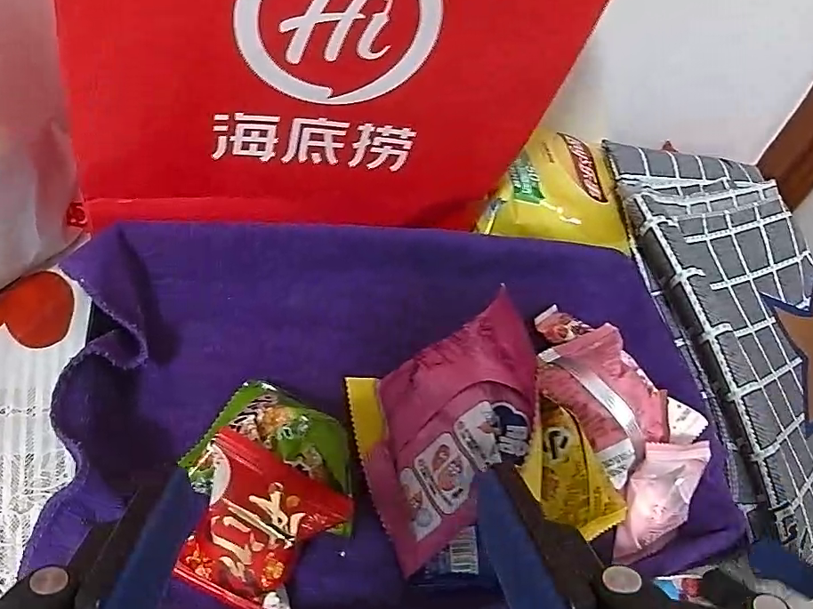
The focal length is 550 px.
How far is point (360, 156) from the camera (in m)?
0.260
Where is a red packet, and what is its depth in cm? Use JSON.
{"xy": [253, 532], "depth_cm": 18.7}
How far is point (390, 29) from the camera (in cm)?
20.2
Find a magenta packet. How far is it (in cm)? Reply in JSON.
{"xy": [451, 426], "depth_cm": 20.8}
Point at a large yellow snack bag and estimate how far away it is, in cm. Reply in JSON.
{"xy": [557, 195], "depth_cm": 34.6}
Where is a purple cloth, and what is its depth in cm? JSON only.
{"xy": [307, 293], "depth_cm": 29.9}
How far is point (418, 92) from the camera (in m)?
0.230
